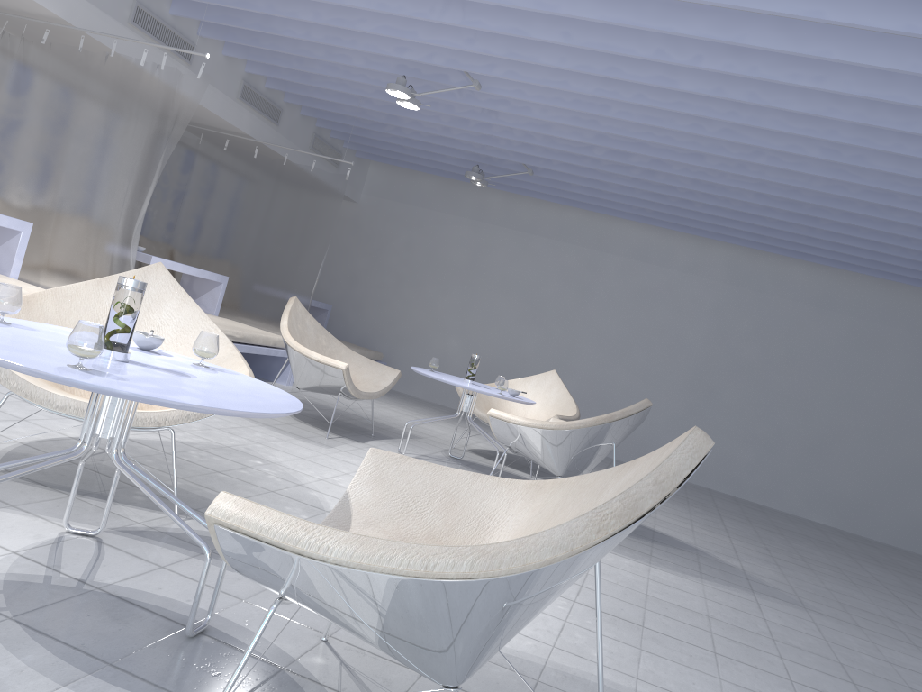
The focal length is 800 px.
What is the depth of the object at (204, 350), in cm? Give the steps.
Edges: (204, 330), (204, 366)
Actual size: about 9.6 cm
Size in pixels = 366 - 330 = 36 px
Distance = focal length * actual size / size in pixels = 800 * 9.6 / 36 = 213.3 cm
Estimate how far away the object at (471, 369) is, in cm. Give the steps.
Edges: (476, 354), (469, 380)
Actual size: about 17.4 cm
Size in pixels = sqrt((476 - 469)^2 + (380 - 354)^2) = 27 px
Distance = focal length * actual size / size in pixels = 800 * 17.4 / 27 = 515.6 cm
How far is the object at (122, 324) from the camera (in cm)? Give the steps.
Edges: (134, 278), (114, 356)
Actual size: about 18.3 cm
Size in pixels = sqrt((134 - 114)^2 + (356 - 278)^2) = 81 px
Distance = focal length * actual size / size in pixels = 800 * 18.3 / 81 = 180.7 cm
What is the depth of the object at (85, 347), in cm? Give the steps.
Edges: (83, 320), (83, 369)
Actual size: about 9.6 cm
Size in pixels = 369 - 320 = 49 px
Distance = focal length * actual size / size in pixels = 800 * 9.6 / 49 = 156.7 cm
